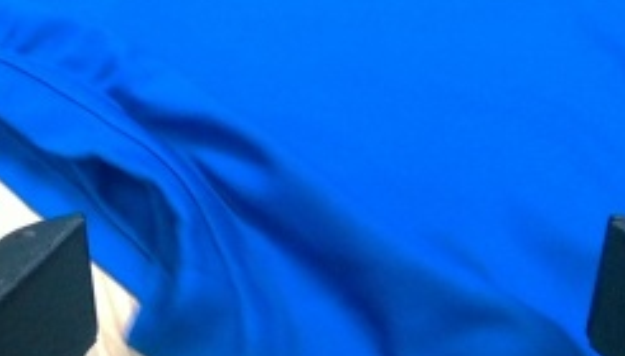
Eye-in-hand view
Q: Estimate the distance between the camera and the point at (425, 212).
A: 12.8 centimeters
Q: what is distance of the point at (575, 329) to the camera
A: 10.2 centimeters
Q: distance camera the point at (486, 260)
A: 11.3 centimeters
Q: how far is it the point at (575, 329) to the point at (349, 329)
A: 4.2 centimeters
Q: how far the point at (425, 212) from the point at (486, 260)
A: 2.0 centimeters
